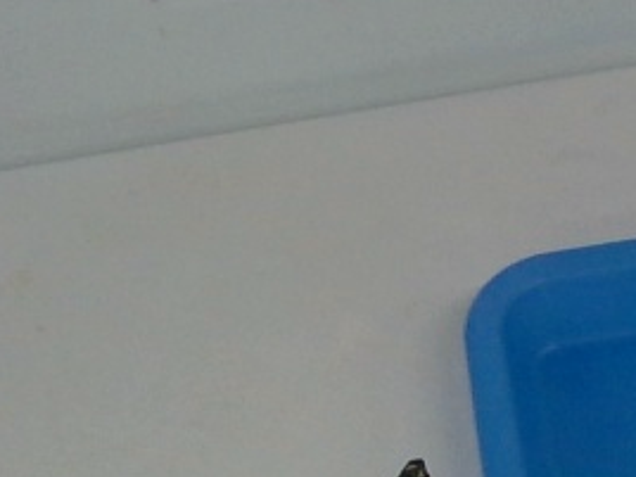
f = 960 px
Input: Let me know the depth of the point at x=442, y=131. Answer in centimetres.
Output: It's roughly 47.3 centimetres from the lens.
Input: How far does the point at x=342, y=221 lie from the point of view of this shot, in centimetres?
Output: About 44.4 centimetres from the camera.
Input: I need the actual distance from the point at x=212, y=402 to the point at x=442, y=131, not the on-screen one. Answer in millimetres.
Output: Roughly 177 millimetres in a straight line.
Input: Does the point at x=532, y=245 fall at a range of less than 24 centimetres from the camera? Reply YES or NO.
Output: NO.
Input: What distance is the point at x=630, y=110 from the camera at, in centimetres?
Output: Around 45.7 centimetres.
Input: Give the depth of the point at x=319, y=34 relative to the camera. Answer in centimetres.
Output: Roughly 50.2 centimetres.
